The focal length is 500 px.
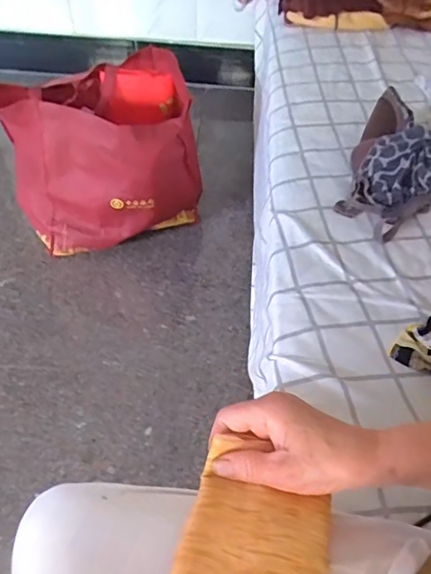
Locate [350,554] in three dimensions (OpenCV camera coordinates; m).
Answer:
(0.089, 0.178, 0.319)

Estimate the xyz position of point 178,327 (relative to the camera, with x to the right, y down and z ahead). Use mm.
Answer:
(-78, 88, 1068)

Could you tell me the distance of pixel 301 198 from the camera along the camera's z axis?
2.378 feet

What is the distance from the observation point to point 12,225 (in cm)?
132.0

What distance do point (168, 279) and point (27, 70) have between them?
143.2 centimetres

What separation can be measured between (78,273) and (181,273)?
0.237 m

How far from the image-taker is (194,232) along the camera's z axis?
4.237 ft

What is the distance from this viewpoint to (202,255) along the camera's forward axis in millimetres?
1233

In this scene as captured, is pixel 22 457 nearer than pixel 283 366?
No

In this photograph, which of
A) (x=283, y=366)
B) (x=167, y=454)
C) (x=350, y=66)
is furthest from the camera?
(x=350, y=66)

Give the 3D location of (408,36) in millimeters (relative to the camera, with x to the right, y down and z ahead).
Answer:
(414, -537, 1085)

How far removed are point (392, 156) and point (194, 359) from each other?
1.779 ft

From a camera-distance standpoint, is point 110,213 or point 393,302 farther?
point 110,213

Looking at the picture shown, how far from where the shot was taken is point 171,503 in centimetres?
36.0

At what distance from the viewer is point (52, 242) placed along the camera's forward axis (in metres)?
1.217

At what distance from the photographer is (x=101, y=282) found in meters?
1.162

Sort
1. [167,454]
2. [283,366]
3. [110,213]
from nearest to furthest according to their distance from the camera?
[283,366]
[167,454]
[110,213]

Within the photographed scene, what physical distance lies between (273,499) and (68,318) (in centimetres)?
84.3

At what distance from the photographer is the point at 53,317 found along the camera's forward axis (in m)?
1.094

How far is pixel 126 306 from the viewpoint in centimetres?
110.8

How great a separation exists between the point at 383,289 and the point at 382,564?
35.1cm

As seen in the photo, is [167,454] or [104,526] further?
[167,454]

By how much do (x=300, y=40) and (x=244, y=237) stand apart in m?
0.447
